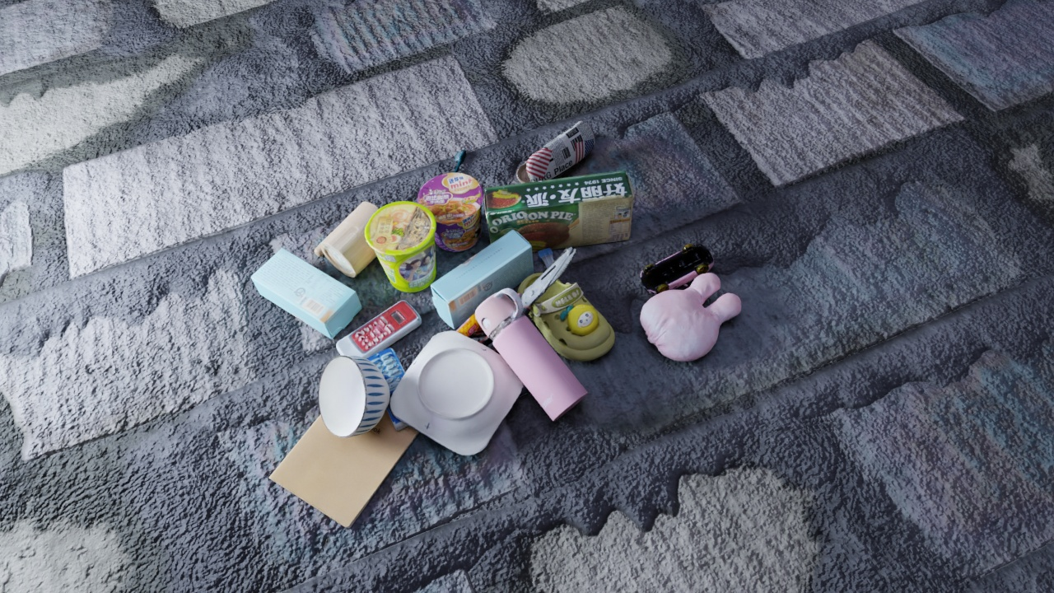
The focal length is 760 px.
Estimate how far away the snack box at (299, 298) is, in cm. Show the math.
Opposite edges: (262, 265), (351, 321)
Actual span parallel to the image plane ≈ 17.2 cm
Span in the image = sqrt((351 - 262)^2 + (321 - 265)^2) = 105 px
Distance from the camera = focal length * actual span / span in the image = 760 * 17.2 / 105 = 124.5 cm
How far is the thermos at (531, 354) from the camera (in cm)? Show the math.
Opposite edges: (489, 296), (569, 409)
Actual span parallel to the image plane ≈ 20.1 cm
Span in the image = sqrt((569 - 489)^2 + (409 - 296)^2) = 138 px
Distance from the camera = focal length * actual span / span in the image = 760 * 20.1 / 138 = 110.7 cm
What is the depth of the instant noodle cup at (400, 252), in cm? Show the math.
Opposite edges: (404, 200), (404, 292)
Actual span parallel to the image plane ≈ 14.8 cm
Span in the image = 292 - 200 = 92 px
Distance from the camera = focal length * actual span / span in the image = 760 * 14.8 / 92 = 122.3 cm
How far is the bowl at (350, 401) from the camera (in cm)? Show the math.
Opposite edges: (348, 356), (348, 437)
Actual span parallel to the image plane ≈ 11.6 cm
Span in the image = 437 - 356 = 81 px
Distance from the camera = focal length * actual span / span in the image = 760 * 11.6 / 81 = 108.8 cm
